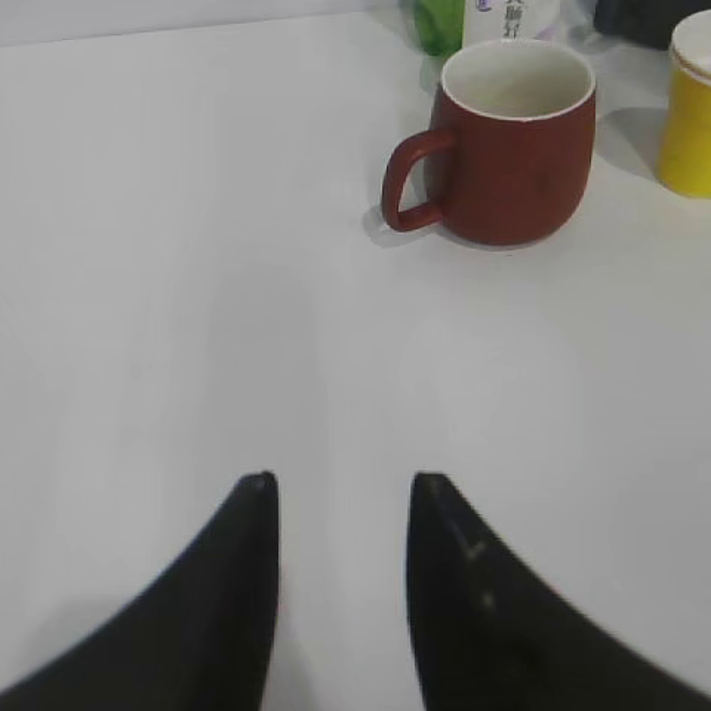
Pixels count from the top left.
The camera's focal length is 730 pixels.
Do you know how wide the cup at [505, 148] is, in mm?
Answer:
About 81 millimetres, judging by the image.
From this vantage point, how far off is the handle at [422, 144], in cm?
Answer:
Maybe 36.1 centimetres.
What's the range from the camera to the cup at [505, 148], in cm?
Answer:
35.3 centimetres, roughly.
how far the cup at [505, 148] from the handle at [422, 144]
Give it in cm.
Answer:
Around 4.0 centimetres.
